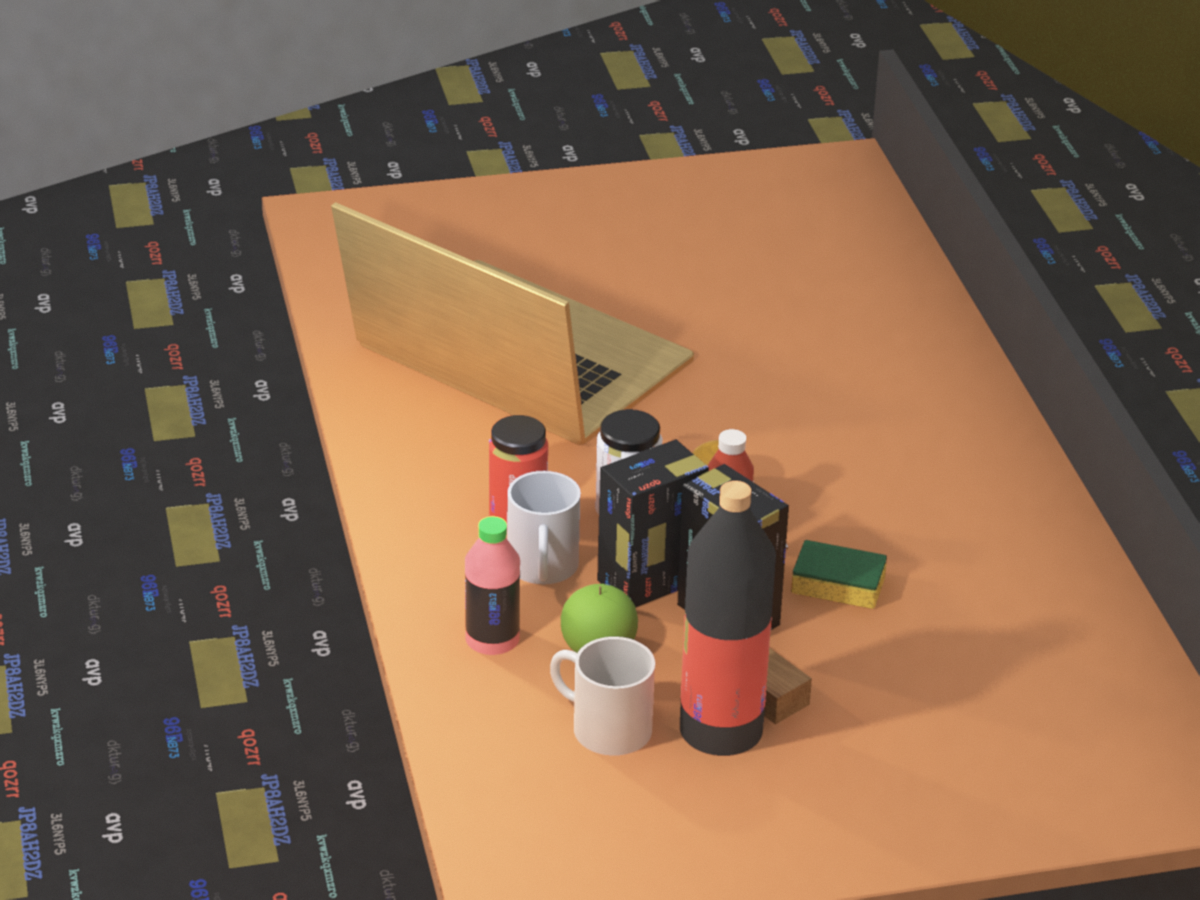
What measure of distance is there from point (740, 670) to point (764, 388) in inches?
26.88

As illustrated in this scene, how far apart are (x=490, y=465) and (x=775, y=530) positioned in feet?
1.212

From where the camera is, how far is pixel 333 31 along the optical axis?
579.2 cm

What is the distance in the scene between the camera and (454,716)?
3.050m

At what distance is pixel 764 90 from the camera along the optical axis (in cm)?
594.7

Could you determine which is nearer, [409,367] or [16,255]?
[409,367]

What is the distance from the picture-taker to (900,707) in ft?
10.096

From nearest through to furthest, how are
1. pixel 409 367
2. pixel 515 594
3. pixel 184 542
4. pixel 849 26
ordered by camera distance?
pixel 515 594, pixel 409 367, pixel 184 542, pixel 849 26

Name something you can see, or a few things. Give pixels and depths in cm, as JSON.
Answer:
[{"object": "bottle", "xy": [727, 628], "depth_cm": 290.9}, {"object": "jar", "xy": [514, 457], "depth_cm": 325.0}]

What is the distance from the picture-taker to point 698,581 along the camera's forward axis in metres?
2.894

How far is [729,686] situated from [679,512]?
27.4 centimetres

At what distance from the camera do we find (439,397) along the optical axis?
11.560 feet

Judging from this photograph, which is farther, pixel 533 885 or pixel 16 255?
pixel 16 255

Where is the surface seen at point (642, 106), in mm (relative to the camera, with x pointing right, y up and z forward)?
(86, 696, 5882)

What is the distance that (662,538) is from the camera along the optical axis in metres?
3.168

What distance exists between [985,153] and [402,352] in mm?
2464

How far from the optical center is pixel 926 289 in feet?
12.285

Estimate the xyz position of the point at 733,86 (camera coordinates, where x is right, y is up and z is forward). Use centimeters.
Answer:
(27.4, 74.6, 595.8)
